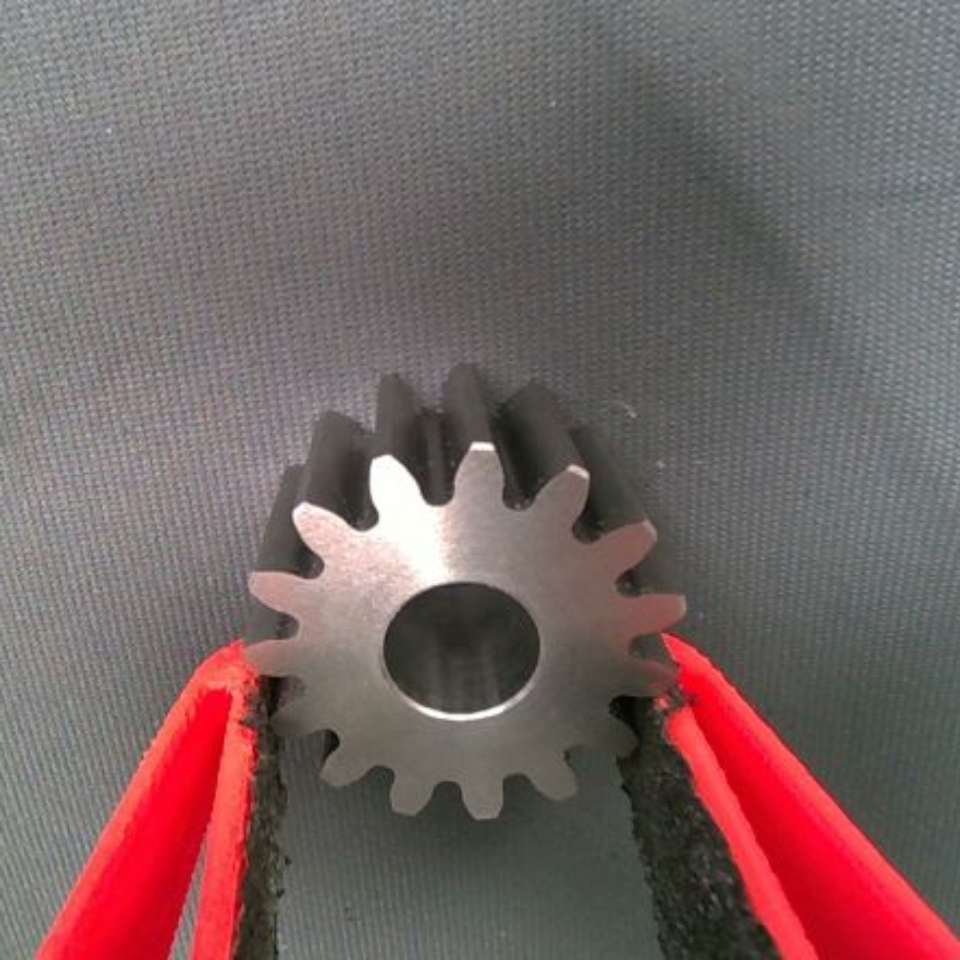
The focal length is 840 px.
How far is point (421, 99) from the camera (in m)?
0.082
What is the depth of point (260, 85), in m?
0.082
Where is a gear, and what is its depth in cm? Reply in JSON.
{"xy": [442, 558], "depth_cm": 7.6}
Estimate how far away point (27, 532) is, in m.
0.102
